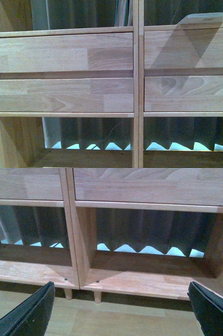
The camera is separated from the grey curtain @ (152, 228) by 85.9 cm.
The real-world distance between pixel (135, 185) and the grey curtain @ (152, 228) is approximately 44.1 cm.
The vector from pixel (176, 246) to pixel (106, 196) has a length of 56.6 cm.
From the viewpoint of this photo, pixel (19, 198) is 51.8 cm away.
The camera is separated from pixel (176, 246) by 89.1 cm.
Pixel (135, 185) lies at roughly 44.7 cm from the camera.
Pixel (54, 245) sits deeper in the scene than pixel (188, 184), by 51.7 cm.
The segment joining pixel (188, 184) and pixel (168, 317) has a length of 54.4 cm.
